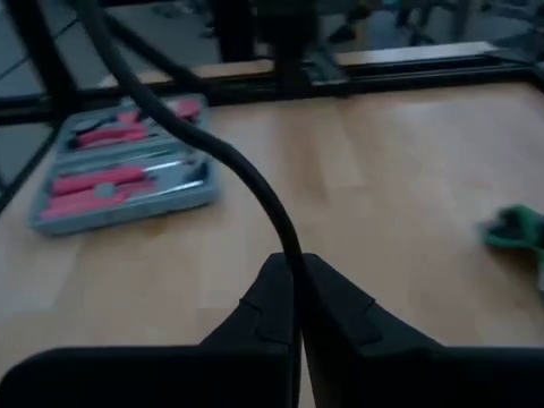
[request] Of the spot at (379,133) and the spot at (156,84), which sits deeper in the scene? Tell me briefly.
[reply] The spot at (156,84), by depth.
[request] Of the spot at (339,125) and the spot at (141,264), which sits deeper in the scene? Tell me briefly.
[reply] The spot at (339,125), by depth.
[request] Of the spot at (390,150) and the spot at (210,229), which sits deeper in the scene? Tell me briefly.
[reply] The spot at (390,150), by depth.
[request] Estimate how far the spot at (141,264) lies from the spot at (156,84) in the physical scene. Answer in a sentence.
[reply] They're about 381 mm apart.
